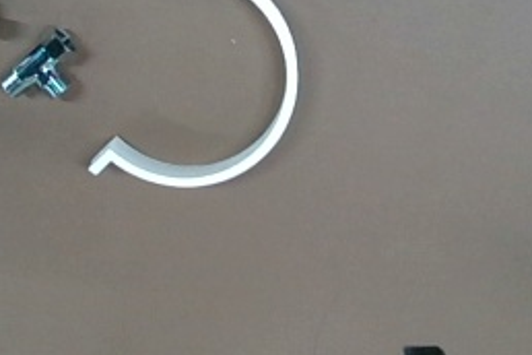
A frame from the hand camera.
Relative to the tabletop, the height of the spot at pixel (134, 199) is 0mm.
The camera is 562mm above the tabletop.
